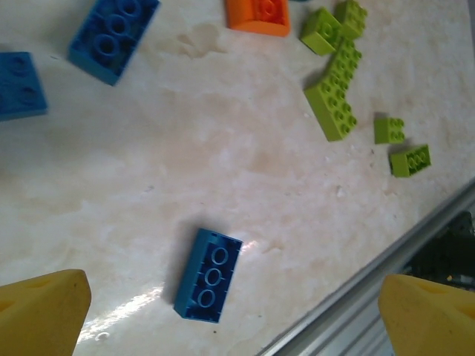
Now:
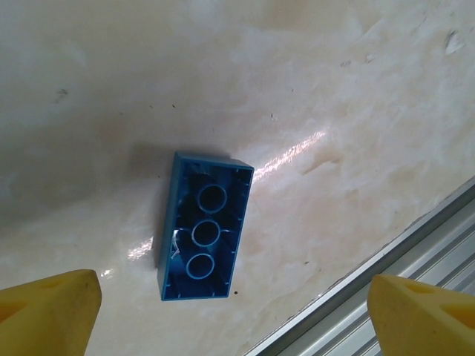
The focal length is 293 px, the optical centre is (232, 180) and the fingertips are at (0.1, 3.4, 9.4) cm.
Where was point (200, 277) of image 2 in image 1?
[205, 305]
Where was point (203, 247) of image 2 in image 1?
[210, 285]
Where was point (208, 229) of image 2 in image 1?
[214, 275]
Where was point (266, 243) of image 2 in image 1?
[237, 297]
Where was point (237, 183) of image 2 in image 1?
[232, 249]
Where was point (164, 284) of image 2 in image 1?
[185, 306]
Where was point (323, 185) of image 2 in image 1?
[273, 262]
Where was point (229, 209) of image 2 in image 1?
[226, 265]
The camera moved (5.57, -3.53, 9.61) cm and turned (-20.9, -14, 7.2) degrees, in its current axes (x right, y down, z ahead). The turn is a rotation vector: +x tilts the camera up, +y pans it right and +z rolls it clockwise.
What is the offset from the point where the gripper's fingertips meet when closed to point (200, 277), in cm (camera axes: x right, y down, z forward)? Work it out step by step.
In image 1: (205, 305)
Lens distortion: small
Without the rotation = (205, 305) rotated by (20.9, 14, -7.2) degrees = (285, 190)
Disparity in y = 190 - 277 = -87 px
Pixels from centre = 190 - 180 = 10 px
Depth = (focal length * move down - pixels from centre * move ahead) / disparity = (293 * (-3.53) - 10 * 9.61) / (-87) = (-1034.29 - 96.1) / (-87) = -1130.39 / (-87) = 13.0 cm
Right of the camera = (x - centre x) * depth / focal length = (200 - 232) * 13.0 / 293 = -1.4 cm
Down from the camera = (y - centre y) * depth / focal length = (277 - 180) * 13.0 / 293 = 4.3 cm
Offset = (right, down, depth) - fingertips = (-1.4, 4.3, 13.0) - (0.1, 3.4, 9.4) = (-1.5, 0.9, 3.6) cm
Between the fingers? no
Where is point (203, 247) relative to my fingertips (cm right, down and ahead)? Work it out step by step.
In image 1: (210, 285)
Lens distortion: small
Without the rotation = (210, 285) rotated by (20.9, 14, -7.2) degrees = (288, 172)
Disparity in x = 288 - 203 = 85 px
Pixels from centre = 288 - 232 = 56 px
Depth = (focal length * move right - pixels from centre * move ahead) / disparity = (293 * 5.57 - 56 * 9.61) / 85 = (1632.01 - 538.16) / 85 = 1093.85 / 85 = 12.9 cm
Right of the camera = (x - centre x) * depth / focal length = (203 - 232) * 12.9 / 293 = -1.3 cm
Down from the camera = (y - centre y) * depth / focal length = (247 - 180) * 12.9 / 293 = 2.9 cm
Offset = (right, down, depth) - fingertips = (-1.3, 2.9, 12.9) - (0.1, 3.4, 9.4) = (-1.4, -0.5, 3.5) cm
Between the fingers? no
